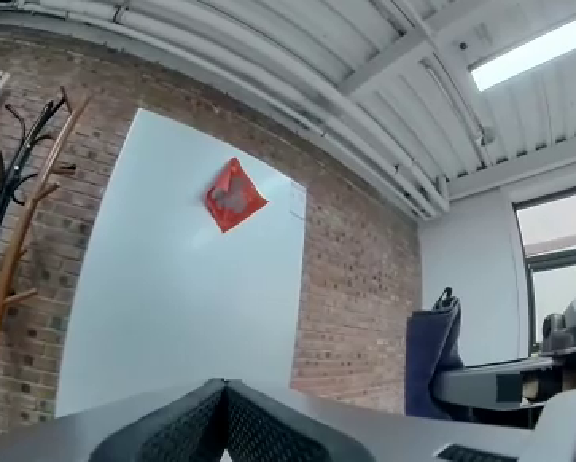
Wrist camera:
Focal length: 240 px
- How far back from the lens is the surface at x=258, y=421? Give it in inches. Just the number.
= 2.9
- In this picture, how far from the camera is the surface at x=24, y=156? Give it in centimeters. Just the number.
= 49.2
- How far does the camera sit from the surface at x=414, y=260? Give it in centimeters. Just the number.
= 274.2
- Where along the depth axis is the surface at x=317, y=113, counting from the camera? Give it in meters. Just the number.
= 1.661
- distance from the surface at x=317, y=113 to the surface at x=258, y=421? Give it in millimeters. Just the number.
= 1828
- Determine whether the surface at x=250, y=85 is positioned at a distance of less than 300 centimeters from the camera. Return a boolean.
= true
